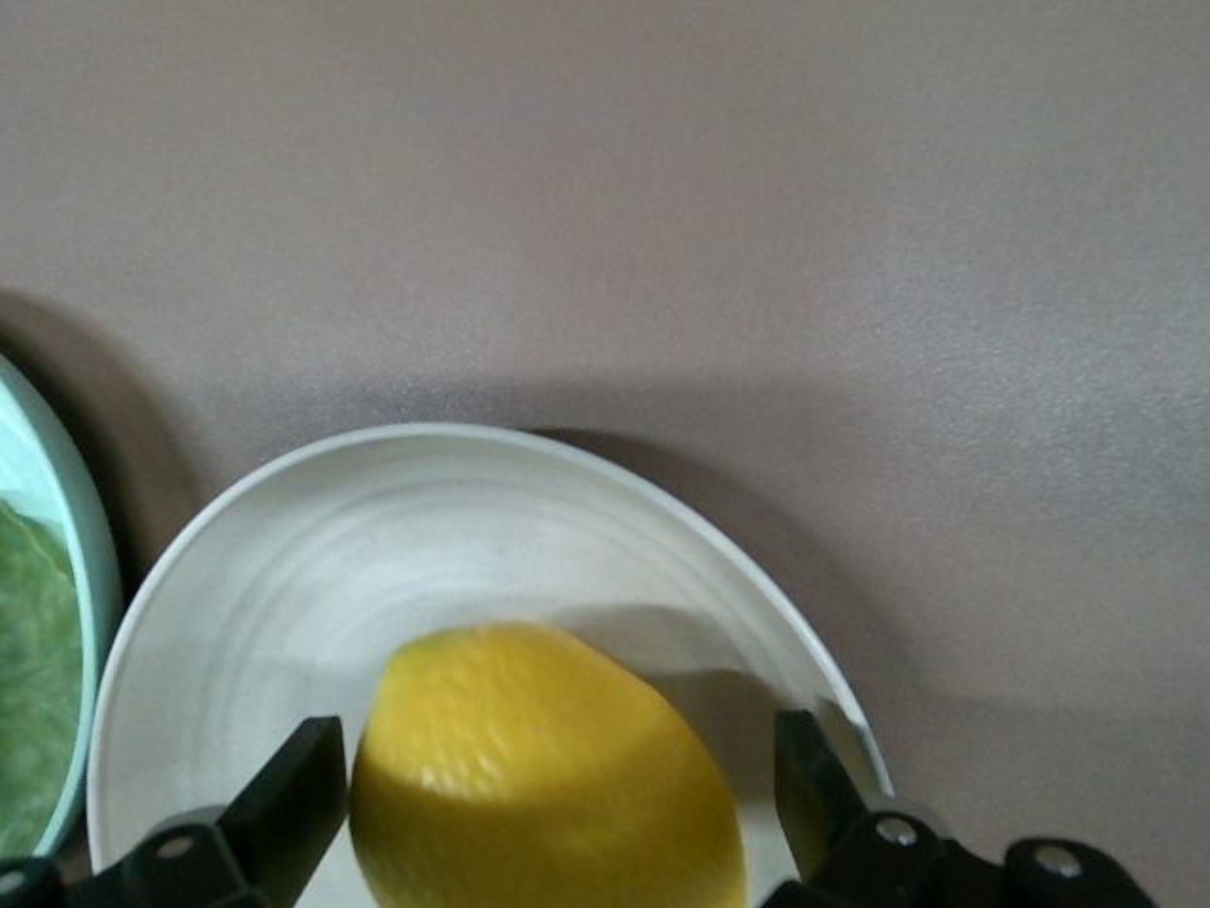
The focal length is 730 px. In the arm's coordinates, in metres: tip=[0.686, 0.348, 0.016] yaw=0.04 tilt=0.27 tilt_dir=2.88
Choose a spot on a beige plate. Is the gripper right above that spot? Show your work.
Beige plate: at (341, 549)
Going straight down, the gripper lands at: (561, 723)
Offset right in the image ≈ -0.059 m
Offset up in the image ≈ 0.036 m
Image right, in the arm's axes = (cos(yaw), sin(yaw)) = (cos(0.04), sin(0.04)) = (0.999, 0.040)
Image up, in the arm's axes = (-sin(yaw), cos(yaw)) = (-0.040, 0.999)
Move = offset right × image right + offset up × image up = -0.059 × (0.999, 0.040) + 0.036 × (-0.040, 0.999) = (-0.060, 0.034) m
Goal = tip + move = (0.686, 0.348) + (-0.060, 0.034) = (0.626, 0.382) m
Distance to move = √((-0.060)² + 0.034²) = 0.069 m
Lined up (within 0.02 m)? 0.069 ≥ 0.02, so no
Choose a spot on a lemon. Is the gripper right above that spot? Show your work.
Lemon: at (545, 772)
Going straight down, the gripper lands at: (561, 723)
Offset right in the image ≈ 0.009 m, ignoring height (the point only appears left of the landing spot because of the viewpoint)
Offset up in the image ≈ 0.007 m, ignoring height (the point only appears below the landing spot because of the viewpoint)
Image right, in the arm's axes = (cos(yaw), sin(yaw)) = (cos(0.04), sin(0.04)) = (0.999, 0.040)
Image up, in the arm's axes = (-sin(yaw), cos(yaw)) = (-0.040, 0.999)
Move = offset right × image right + offset up × image up = 0.009 × (0.999, 0.040) + 0.007 × (-0.040, 0.999) = (0.009, 0.007) m
Goal = tip + move = (0.686, 0.348) + (0.009, 0.007) = (0.695, 0.355) m
Distance to move = √(0.009² + 0.007²) = 0.011 m
Lined up (within 0.02 m)? 0.011 < 0.02, so yes
